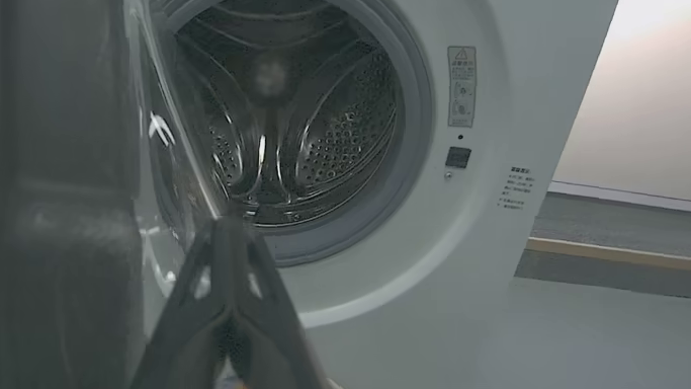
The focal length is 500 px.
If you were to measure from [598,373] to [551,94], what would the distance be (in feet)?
2.32

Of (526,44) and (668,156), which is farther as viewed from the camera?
(668,156)

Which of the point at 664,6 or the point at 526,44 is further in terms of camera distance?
the point at 664,6

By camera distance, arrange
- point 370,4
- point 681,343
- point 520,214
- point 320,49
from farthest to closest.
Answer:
1. point 681,343
2. point 320,49
3. point 520,214
4. point 370,4

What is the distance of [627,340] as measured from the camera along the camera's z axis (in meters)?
1.12

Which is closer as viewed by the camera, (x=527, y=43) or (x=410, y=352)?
(x=527, y=43)

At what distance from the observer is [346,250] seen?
1.849ft

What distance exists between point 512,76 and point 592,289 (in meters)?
0.97

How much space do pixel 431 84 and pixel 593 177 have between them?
1.20m

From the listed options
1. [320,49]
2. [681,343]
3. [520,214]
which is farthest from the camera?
[681,343]

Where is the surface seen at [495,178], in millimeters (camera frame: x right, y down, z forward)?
(142, -16, 525)

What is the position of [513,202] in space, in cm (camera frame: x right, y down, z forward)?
(16.2, 0.7, 53.8)

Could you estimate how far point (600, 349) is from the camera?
3.532ft

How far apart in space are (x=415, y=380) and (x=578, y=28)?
414 millimetres

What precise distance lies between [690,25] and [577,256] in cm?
64.2

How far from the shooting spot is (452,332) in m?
0.60

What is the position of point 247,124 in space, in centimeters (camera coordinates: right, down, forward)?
(-16.1, -11.5, 79.4)

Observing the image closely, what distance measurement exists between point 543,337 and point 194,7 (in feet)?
3.06

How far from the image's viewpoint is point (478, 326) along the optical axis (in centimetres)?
59.9

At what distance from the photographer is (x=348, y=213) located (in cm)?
54.8

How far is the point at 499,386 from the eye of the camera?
909 mm

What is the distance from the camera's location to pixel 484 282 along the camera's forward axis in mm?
574

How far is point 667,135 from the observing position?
1492 millimetres
